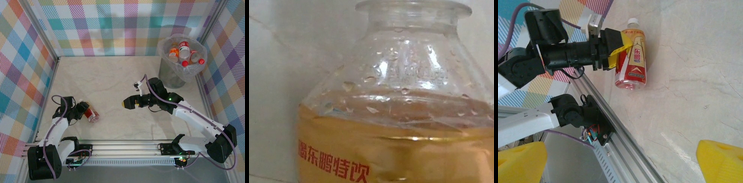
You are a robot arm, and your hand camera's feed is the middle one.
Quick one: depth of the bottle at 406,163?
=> Around 0.054 metres.
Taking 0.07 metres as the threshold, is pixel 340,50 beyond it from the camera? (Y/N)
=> Y.
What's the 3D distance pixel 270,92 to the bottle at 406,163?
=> Around 0.074 metres.
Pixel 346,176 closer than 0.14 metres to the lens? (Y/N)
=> Y.
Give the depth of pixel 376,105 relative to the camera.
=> Around 0.063 metres.
